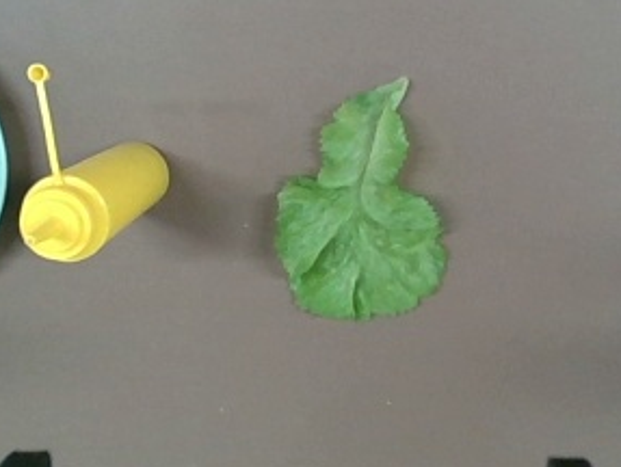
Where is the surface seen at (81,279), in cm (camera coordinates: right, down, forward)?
(-16.2, 3.2, 60.8)

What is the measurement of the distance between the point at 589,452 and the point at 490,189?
211 mm

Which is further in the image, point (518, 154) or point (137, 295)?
point (137, 295)

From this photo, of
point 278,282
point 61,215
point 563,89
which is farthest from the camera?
point 278,282

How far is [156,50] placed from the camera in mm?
566

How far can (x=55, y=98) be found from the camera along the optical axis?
0.58 metres

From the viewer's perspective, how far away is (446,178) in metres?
0.57

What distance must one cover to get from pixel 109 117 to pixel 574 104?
318 millimetres

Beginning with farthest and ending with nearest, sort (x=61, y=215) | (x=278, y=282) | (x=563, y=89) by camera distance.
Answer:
(x=278, y=282) → (x=563, y=89) → (x=61, y=215)

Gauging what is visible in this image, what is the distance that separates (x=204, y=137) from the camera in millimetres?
578

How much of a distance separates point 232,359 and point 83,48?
0.24 metres

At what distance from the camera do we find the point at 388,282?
1.921ft

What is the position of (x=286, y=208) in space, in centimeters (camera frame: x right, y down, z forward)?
(-1.5, -1.8, 57.1)

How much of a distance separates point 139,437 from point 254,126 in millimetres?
246

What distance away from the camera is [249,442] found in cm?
62.8

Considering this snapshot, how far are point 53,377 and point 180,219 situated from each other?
153 millimetres

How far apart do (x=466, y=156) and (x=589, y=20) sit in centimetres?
12.3

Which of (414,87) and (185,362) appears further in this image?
(185,362)

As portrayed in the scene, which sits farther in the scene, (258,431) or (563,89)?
(258,431)

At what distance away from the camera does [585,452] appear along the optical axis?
2.005 feet

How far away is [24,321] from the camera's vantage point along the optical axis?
61.9 cm

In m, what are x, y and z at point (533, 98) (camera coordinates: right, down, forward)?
(0.151, -0.092, 0.554)

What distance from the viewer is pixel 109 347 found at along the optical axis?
619 mm
